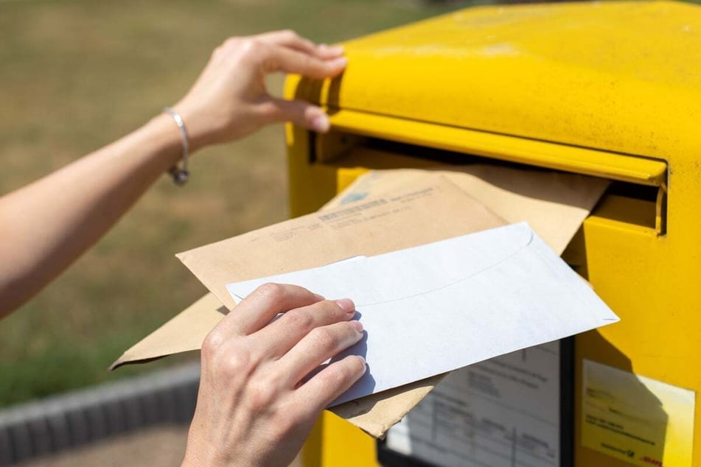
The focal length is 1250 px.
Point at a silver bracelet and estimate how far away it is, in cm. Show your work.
Pixel: (178, 169)
Edges: (177, 112), (182, 185)
Size in the image = √((182 − 177)² + (185 − 112)²) = 73 px
Real size ≈ 6.5 cm
Depth = focal length × real size ÷ size in the image = 1250 × 6.5 ÷ 73 = 111.3 cm
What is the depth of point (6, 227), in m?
1.008
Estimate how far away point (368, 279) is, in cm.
82.2
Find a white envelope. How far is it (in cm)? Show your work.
Pixel: (451, 302)
Edges: (236, 299), (593, 293)
Size in the image = √((593 − 236)² + (299 − 293)²) = 357 px
Real size ≈ 23.2 cm
Depth = focal length × real size ÷ size in the image = 1250 × 23.2 ÷ 357 = 81.2 cm
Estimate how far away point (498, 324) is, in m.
0.799
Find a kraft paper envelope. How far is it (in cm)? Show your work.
Pixel: (429, 230)
Edges: (112, 366), (602, 182)
Size in the image = √((602 − 112)² + (366 − 182)²) = 523 px
Real size ≈ 36.5 cm
Depth = focal length × real size ÷ size in the image = 1250 × 36.5 ÷ 523 = 87.2 cm
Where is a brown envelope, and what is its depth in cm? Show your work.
Pixel: (374, 236)
Edges: (113, 364), (603, 180)
Size in the image = √((603 − 113)² + (364 − 180)²) = 523 px
Real size ≈ 36.5 cm
Depth = focal length × real size ÷ size in the image = 1250 × 36.5 ÷ 523 = 87.2 cm
